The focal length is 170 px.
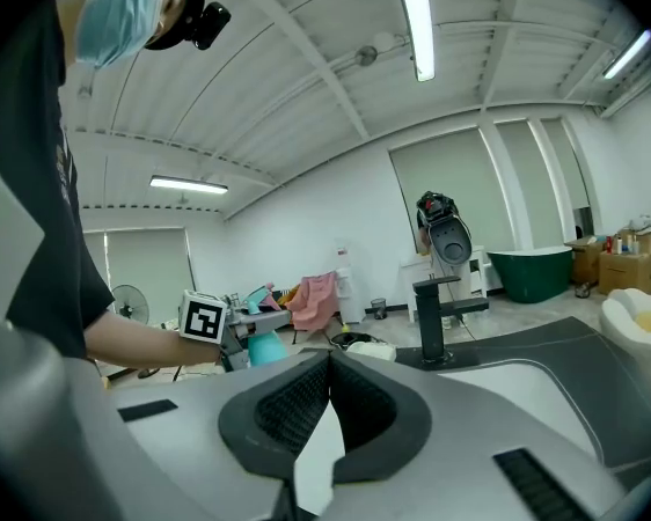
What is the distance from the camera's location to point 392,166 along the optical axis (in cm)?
244.9

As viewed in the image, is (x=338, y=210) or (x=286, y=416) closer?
(x=286, y=416)

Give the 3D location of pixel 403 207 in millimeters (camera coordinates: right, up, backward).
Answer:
(1178, 803, -2452)

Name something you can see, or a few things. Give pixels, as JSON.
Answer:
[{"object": "bottle", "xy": [265, 350]}]

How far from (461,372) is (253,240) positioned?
409.4cm

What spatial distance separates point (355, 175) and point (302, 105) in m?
1.343

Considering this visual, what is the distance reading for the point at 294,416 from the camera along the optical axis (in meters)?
0.082

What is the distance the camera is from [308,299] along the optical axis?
8.611ft

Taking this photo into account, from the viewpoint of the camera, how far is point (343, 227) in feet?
9.469

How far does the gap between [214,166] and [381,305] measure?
3.209 meters

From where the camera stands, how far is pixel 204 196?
306.2 centimetres

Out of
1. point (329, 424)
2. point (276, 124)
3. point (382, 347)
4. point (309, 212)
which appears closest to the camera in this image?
point (329, 424)

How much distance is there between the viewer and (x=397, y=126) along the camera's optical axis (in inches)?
82.46

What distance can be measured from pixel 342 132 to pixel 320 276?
2.288m

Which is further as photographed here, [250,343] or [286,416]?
[250,343]

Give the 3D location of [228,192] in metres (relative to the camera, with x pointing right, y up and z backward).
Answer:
(-2.034, 1.432, -3.294)

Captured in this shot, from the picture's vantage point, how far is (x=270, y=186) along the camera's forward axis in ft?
10.453

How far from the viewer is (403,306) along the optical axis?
256.3cm
